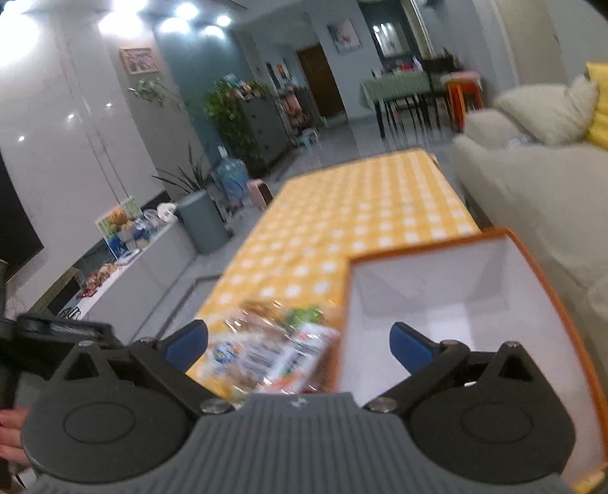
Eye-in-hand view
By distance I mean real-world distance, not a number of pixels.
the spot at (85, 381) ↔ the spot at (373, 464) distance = 0.07 m
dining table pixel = (399, 87)
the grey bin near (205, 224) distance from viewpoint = 1.80 m
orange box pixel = (456, 296)
